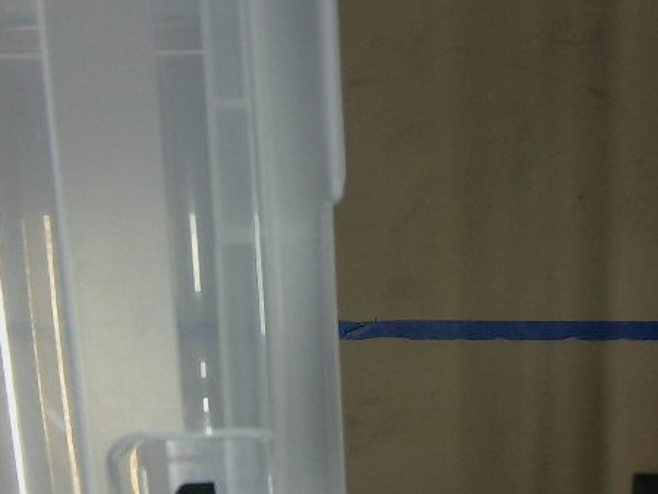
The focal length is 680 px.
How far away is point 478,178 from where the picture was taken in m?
0.321

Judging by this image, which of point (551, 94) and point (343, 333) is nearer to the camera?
point (551, 94)

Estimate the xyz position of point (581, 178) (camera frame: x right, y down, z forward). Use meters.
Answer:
(0.119, -0.033, 0.317)

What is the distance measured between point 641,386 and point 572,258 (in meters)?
0.074

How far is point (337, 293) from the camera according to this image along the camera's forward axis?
1.099 feet

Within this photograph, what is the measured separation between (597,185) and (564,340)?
7.7 centimetres

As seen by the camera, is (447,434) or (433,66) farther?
(447,434)

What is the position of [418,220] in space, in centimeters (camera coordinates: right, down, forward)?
(4.3, -1.3, 32.6)

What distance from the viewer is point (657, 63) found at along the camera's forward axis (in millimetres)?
306

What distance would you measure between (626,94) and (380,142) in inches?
4.59

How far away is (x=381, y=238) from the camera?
329mm

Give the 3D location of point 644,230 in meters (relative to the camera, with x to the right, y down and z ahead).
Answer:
(0.151, -0.008, 0.319)

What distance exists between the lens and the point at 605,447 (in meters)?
0.337

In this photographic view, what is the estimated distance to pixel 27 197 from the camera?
337 mm

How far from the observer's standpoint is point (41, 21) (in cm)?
32.3

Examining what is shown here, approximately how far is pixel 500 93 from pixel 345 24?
0.258 ft

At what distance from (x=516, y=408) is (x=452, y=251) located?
8.7 centimetres

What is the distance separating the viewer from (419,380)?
33.9 cm

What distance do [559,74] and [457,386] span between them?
158 millimetres

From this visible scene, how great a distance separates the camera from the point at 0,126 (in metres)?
0.332

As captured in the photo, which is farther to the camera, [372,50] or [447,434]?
[447,434]
